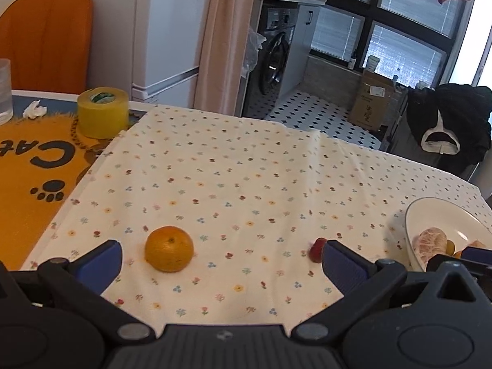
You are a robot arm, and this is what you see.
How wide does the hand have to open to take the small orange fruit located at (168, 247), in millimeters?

42 mm

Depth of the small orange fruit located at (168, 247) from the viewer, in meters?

0.251 m

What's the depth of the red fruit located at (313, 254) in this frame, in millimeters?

296 mm

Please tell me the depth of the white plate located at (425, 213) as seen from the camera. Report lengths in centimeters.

35.0 cm

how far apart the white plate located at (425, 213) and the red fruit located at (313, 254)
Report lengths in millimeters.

194 mm

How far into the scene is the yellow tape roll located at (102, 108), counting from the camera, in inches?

15.7 in

